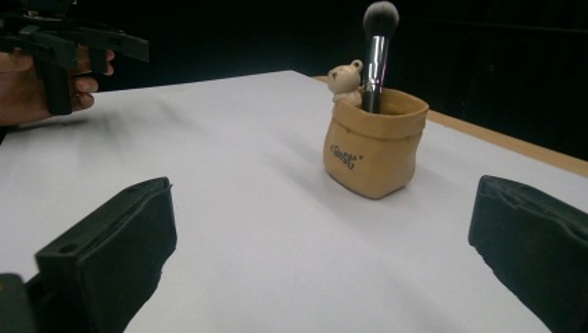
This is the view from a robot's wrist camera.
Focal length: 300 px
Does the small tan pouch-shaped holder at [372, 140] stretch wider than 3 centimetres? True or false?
True

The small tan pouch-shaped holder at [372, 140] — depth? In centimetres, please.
Roughly 23.6 centimetres from the viewpoint.

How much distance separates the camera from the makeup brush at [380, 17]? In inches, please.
That's 10.6 inches.

